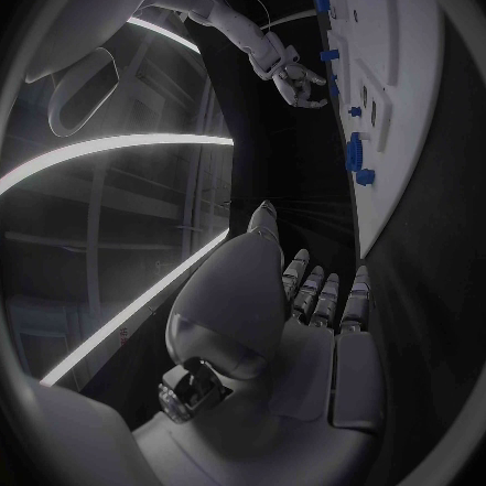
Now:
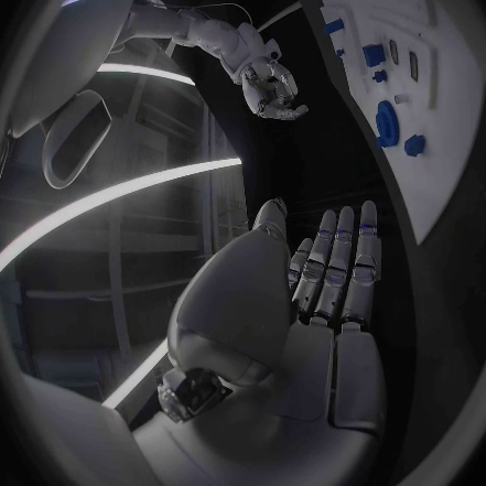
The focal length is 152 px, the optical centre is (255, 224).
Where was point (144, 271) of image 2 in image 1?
[122, 229]
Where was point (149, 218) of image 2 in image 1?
[134, 177]
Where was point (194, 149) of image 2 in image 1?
[189, 118]
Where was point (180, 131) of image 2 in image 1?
[178, 97]
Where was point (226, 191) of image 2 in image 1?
[214, 167]
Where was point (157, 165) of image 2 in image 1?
[149, 126]
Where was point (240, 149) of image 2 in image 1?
[234, 131]
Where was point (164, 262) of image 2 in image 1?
[143, 225]
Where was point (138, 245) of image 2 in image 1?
[119, 202]
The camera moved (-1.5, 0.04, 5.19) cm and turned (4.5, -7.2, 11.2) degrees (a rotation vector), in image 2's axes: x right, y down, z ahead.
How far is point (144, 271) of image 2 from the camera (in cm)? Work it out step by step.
In image 1: (122, 229)
Lens distortion: too large to triangulate
Depth: about 165.3 cm
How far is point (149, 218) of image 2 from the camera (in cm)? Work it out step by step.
In image 1: (134, 177)
Lens distortion: too large to triangulate
Depth: about 187.0 cm
